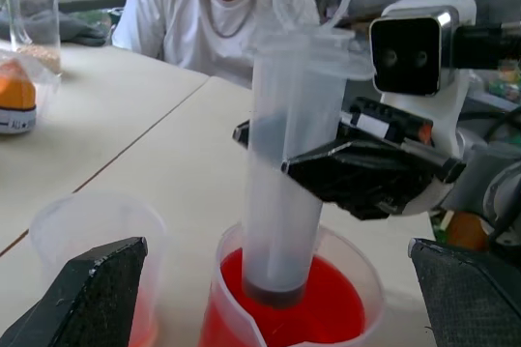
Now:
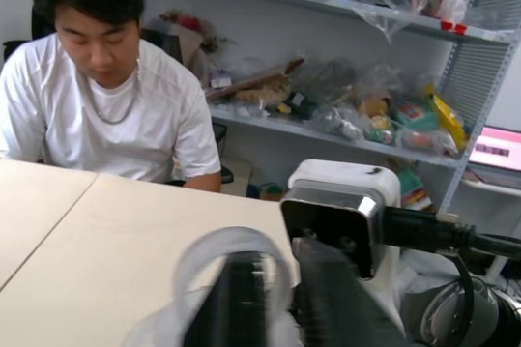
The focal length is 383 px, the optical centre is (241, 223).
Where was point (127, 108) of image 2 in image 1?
[239, 23]
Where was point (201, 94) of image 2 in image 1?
[314, 16]
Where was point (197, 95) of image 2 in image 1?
[310, 17]
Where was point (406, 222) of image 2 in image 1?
moved
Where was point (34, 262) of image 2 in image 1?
[152, 132]
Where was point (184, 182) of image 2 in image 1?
hidden
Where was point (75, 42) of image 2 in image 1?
out of view
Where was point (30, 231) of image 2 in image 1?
[150, 110]
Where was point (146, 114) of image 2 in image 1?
[256, 32]
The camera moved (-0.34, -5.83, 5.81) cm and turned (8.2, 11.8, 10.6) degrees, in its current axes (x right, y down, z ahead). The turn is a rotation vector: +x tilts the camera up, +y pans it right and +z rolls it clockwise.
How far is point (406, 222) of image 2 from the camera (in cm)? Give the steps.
Same point in image 1: it moved, so can't triangulate
Depth ≈ 15.7 cm
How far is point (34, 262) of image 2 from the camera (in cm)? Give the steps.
Same point in image 1: (152, 132)
Lens distortion: small
Corrected for the turn = (152, 132) rotated by (-8.2, -11.8, -10.6) degrees = (55, 210)
Shift in y = 210 − 262 = -52 px
Pixels from centre = 210 − 223 = -13 px
Depth = (focal length × move down − pixels from centre × move ahead) / shift = (383 × (-5.83) − (-13) × 5.81) / (-52) = (-2232.89 − (-75.53)) / (-52) = -2157.36 / (-52) = 41.5 cm
